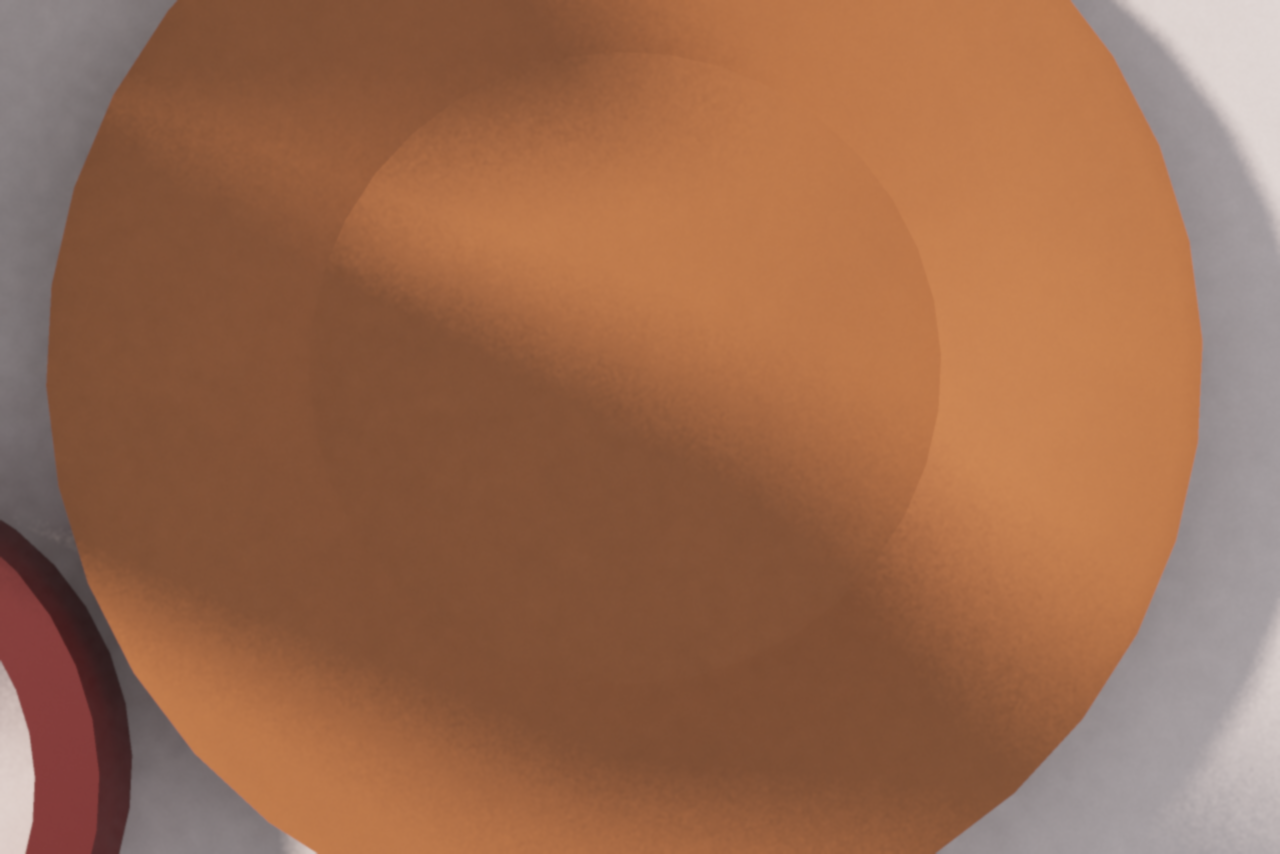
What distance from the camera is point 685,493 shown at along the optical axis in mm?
388

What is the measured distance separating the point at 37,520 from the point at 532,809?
3.59 inches

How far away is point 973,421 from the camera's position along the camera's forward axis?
38.5 centimetres

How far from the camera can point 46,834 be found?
0.367 m

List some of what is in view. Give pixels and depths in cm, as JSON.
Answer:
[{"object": "plate", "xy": [624, 411], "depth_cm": 38.8}]

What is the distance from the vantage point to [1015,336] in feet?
1.256

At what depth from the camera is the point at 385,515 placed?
388 millimetres

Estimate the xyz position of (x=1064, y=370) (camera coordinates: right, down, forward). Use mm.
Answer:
(65, -9, 380)

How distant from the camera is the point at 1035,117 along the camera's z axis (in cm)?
37.9

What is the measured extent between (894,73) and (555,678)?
0.354 ft

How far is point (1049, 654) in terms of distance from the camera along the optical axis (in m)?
0.376

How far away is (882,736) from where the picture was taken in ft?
1.243

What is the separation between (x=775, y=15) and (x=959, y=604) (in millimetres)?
96

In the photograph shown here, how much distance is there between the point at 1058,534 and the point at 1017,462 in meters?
0.013

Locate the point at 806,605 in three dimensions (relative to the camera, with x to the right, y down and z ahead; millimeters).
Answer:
(26, 28, 387)
